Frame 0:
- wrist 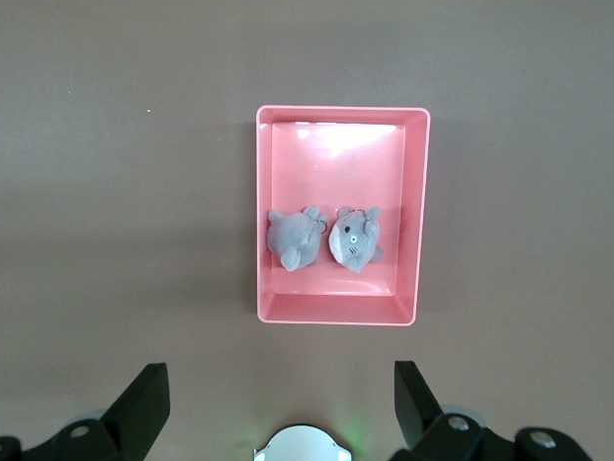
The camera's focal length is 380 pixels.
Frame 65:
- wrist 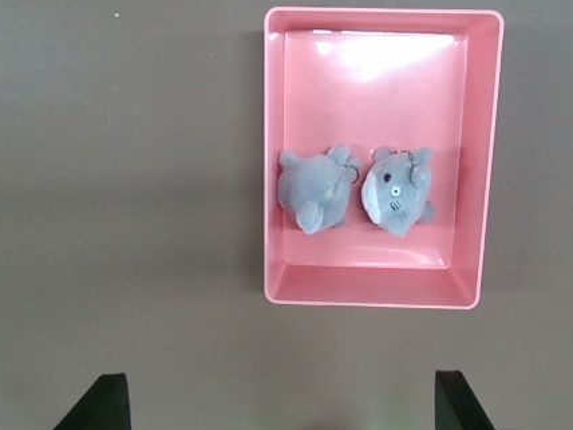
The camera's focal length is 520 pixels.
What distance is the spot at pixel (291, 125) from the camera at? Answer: 63.9 centimeters
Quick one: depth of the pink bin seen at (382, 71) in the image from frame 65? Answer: 61.0 centimeters
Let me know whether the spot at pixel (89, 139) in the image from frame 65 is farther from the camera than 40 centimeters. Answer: yes
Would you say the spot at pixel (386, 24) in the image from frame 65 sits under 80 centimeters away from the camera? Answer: yes
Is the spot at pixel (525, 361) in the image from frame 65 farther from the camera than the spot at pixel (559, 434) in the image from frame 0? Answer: yes
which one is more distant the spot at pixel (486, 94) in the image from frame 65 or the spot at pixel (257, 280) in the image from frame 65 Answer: the spot at pixel (257, 280) in the image from frame 65
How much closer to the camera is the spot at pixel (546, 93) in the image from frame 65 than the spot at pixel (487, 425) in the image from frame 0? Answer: 12.8 centimeters
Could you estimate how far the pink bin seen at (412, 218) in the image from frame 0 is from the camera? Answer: 59.0 centimeters
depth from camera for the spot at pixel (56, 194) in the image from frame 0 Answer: 65.7 centimeters
